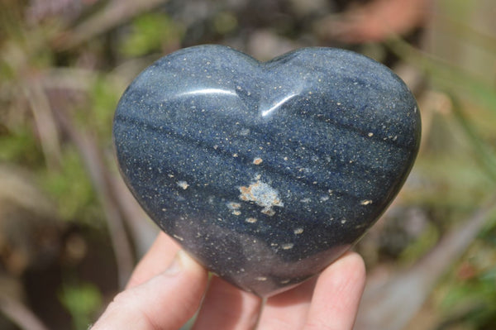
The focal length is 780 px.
Please work out how wide the heart-shaped gemstone is. [m]

About 0.093 m.

The white mineral inclusion @ (x=261, y=196) length in m?

About 0.014 m.

